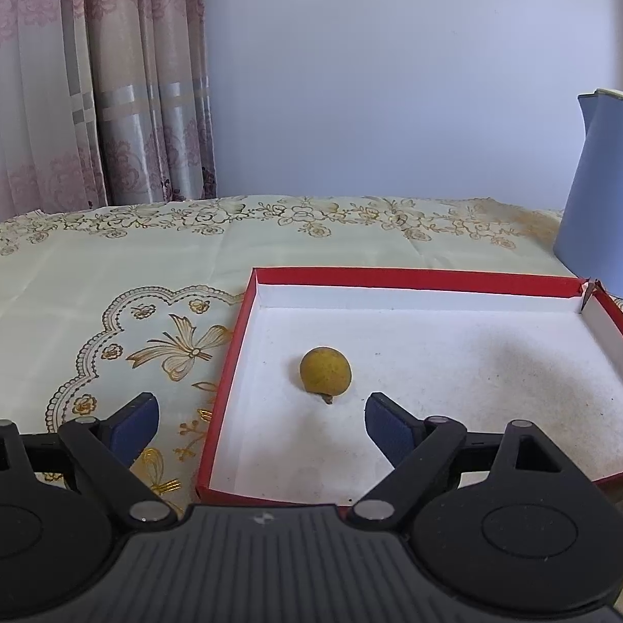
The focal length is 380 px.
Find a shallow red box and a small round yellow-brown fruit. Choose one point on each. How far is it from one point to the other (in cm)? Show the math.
Shallow red box: pixel (419, 276), depth ≈ 28.4 cm
Small round yellow-brown fruit: pixel (326, 371), depth ≈ 21.5 cm
Difference across the image ≈ 10.6 cm
Depth difference = 28.4 − 21.5 = 6.9 cm
Straight-line distance = √(difference across the image² + depth difference²) = √(10.6² + 6.9²) = 12.6 cm
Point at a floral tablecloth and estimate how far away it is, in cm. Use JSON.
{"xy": [62, 299], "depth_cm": 33.3}
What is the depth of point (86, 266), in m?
0.382
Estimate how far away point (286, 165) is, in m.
1.135
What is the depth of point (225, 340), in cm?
27.8
